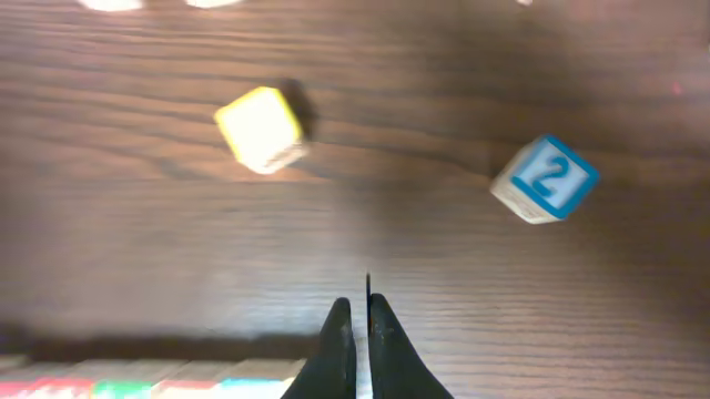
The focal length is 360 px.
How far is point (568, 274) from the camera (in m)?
0.19
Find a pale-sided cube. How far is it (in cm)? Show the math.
Location: (546, 181)
Opposite edges: (517, 214), (571, 151)
Apparent size = √((571 - 517)² + (214 - 151)²) = 83 px
Actual size ≈ 3.9 cm
Depth = focal length × actual size / apparent size = 360 × 3.9 / 83 = 16.9 cm
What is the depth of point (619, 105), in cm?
19.8
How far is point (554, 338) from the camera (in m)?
0.18
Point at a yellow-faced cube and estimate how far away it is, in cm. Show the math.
Location: (257, 122)
Opposite edges: (243, 96), (282, 166)
Apparent size = √((282 - 243)² + (166 - 96)²) = 80 px
Actual size ≈ 4.1 cm
Depth = focal length × actual size / apparent size = 360 × 4.1 / 80 = 18.4 cm
